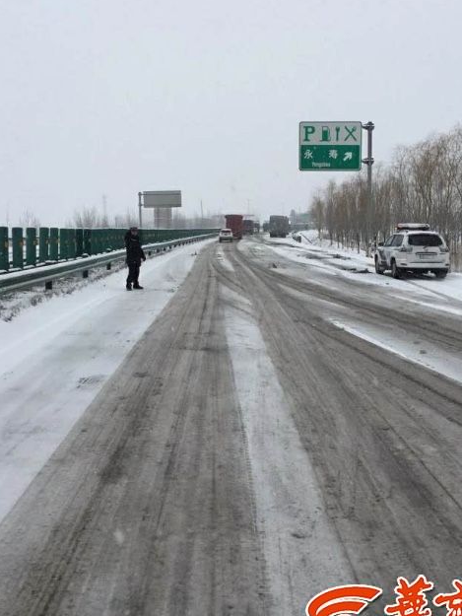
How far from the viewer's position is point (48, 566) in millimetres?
3100

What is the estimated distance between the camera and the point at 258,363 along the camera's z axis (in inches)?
305

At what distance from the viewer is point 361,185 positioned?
62.2m

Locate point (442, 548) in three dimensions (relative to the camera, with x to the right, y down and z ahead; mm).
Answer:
(1137, 1289, 3192)

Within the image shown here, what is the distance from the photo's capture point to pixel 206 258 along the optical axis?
35.1 metres

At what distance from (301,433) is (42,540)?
7.81 feet

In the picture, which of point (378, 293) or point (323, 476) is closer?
point (323, 476)

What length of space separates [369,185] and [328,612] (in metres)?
31.1

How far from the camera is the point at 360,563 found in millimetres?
3067

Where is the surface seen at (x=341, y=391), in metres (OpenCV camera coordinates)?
(1.19, 0.90, 6.39)

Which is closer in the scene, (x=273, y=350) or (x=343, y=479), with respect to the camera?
(x=343, y=479)

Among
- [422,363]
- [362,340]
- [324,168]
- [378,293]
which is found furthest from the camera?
[324,168]

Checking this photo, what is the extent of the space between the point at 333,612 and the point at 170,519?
1185mm

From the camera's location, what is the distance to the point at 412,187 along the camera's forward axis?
47.3 metres

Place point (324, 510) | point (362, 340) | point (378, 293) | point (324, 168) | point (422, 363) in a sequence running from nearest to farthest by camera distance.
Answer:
point (324, 510), point (422, 363), point (362, 340), point (378, 293), point (324, 168)

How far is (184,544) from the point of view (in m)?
3.29

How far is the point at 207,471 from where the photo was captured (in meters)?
4.28

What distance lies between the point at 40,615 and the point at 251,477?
1.76 m

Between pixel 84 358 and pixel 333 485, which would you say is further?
pixel 84 358

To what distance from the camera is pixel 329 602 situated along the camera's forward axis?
9.10 ft

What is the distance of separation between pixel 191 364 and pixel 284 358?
1.28 meters

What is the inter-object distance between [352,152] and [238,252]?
572 inches

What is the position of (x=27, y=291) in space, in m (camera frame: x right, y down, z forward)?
(-5.69, -0.47, 16.70)
